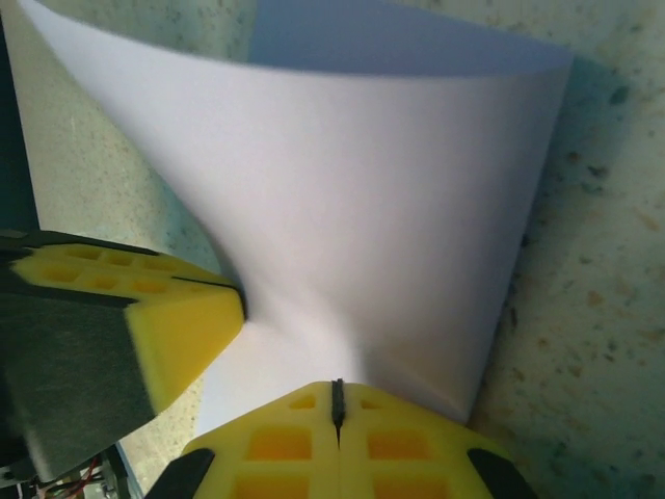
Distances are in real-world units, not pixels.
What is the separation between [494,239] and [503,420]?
0.033m

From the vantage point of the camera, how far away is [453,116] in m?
0.065

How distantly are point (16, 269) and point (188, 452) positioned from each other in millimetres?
84

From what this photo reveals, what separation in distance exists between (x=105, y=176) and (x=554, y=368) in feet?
0.888

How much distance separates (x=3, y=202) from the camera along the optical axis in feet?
1.922

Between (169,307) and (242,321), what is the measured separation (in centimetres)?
3.1

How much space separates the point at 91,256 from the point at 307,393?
0.095 m

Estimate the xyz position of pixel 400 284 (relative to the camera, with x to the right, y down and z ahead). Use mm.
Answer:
(13, 6, 80)

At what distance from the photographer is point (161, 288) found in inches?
4.80

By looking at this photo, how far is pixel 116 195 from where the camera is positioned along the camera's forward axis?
0.242 metres

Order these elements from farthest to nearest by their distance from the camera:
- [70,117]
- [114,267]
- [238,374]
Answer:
[70,117]
[238,374]
[114,267]

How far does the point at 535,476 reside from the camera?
0.228 ft

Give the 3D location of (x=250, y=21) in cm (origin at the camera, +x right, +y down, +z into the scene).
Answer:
(-2.2, -6.2, 10.8)

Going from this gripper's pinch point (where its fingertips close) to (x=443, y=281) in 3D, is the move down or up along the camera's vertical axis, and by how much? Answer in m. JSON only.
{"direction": "up", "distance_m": 0.030}

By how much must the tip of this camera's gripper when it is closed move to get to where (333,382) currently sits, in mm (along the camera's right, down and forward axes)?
(-2, -7, -4)

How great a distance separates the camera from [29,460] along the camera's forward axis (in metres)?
0.114

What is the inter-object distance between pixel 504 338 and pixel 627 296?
0.020m

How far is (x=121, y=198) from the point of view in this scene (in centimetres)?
23.5

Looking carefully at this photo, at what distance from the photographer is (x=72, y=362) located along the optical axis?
104 mm

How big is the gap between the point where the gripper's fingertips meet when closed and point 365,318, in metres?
0.021

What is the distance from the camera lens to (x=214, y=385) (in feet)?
0.575

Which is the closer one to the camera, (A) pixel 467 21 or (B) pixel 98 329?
(A) pixel 467 21

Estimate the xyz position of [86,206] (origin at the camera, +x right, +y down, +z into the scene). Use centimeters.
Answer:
(-19.4, -3.7, 31.7)

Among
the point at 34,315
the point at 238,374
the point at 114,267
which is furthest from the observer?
the point at 238,374

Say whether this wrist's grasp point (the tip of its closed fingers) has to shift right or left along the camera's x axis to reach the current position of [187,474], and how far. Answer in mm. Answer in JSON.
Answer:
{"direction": "left", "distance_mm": 22}

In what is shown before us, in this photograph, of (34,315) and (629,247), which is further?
(34,315)

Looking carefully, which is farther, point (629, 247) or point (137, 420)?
point (137, 420)
